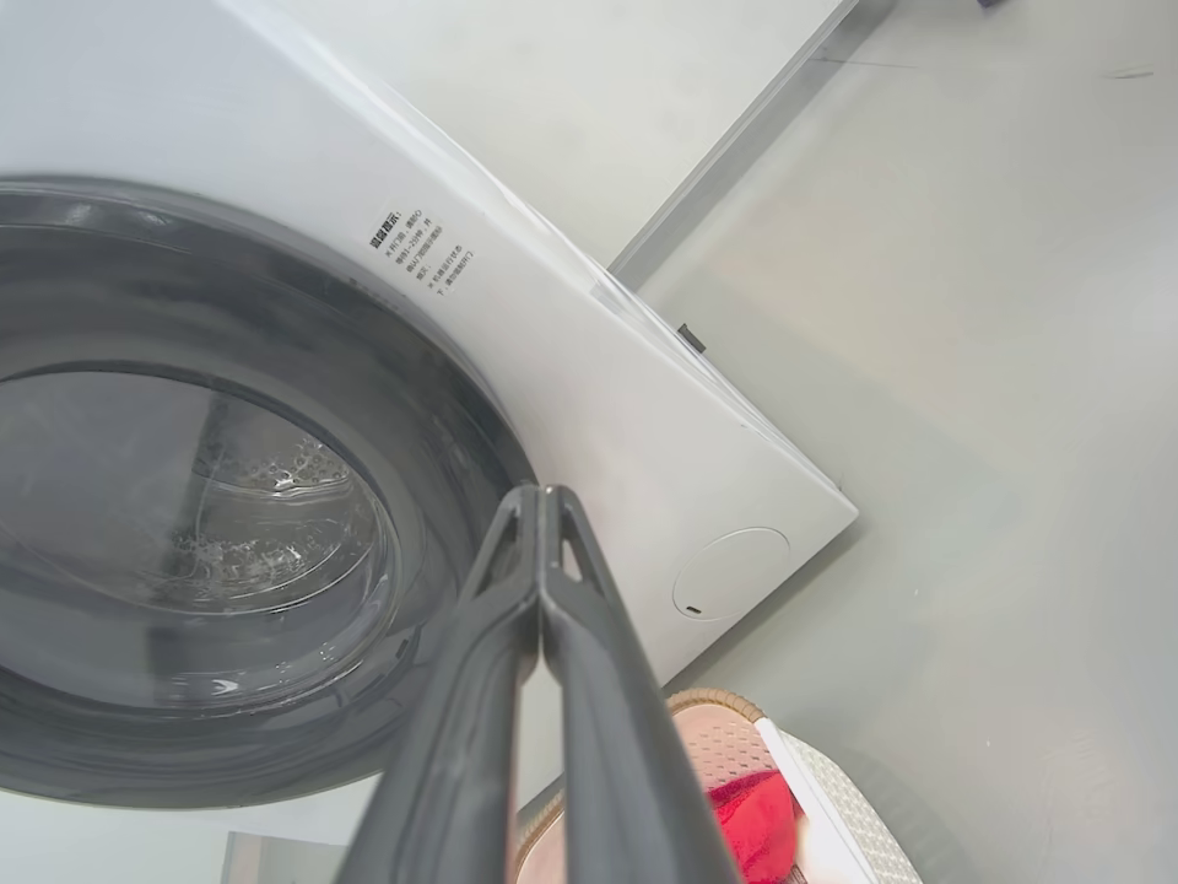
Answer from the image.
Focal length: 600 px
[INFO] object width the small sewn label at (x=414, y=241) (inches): 1.3
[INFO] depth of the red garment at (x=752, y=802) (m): 0.449
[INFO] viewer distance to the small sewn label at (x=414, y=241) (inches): 12.4
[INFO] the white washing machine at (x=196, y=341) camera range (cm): 30.8
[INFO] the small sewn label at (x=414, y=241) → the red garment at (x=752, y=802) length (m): 0.450
